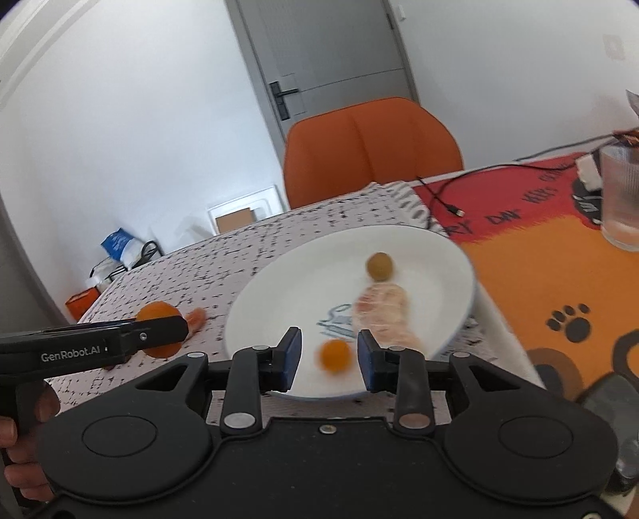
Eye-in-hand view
### Depth-wise, how much farther is the point at 161,214 than the point at 337,479?
Just about 1.71 m.

### how far is the point at 417,213 from the small orange fruit near 334,356 in real life
Just about 0.25 m.

### How far is the point at 417,213 beyond the small orange fruit near 334,356 as seen from the camera?
My estimate is 0.18 m.

### Is the point at 337,54 more remote from the camera than the point at 231,165? Answer yes or no.
no

### At what distance from the camera does the point at 412,80 appear?
About 1.42 m from the camera.

### What is the direct line distance between the point at 337,479 and the point at 412,80?
Roughly 1.82 m in a straight line.

### Give me the range from the camera to the point at 220,48.
Around 1.29 m.

